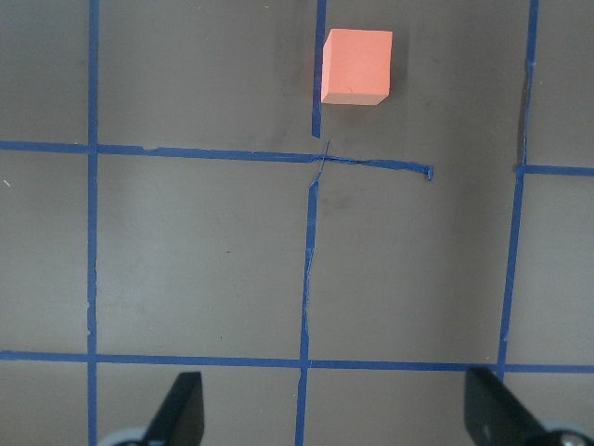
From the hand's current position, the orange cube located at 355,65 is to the right.
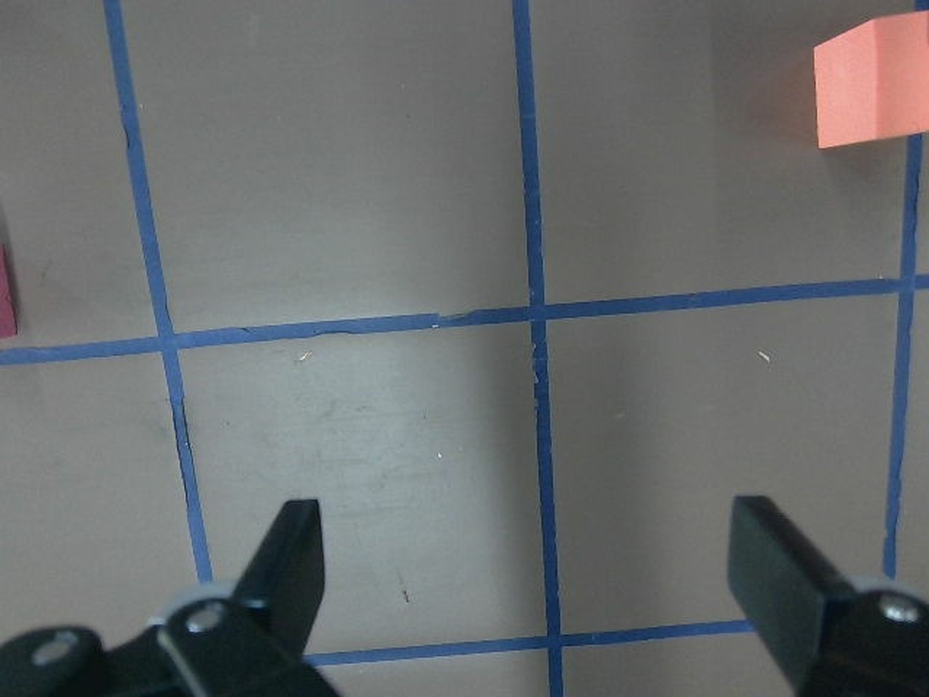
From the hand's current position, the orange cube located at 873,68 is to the right.
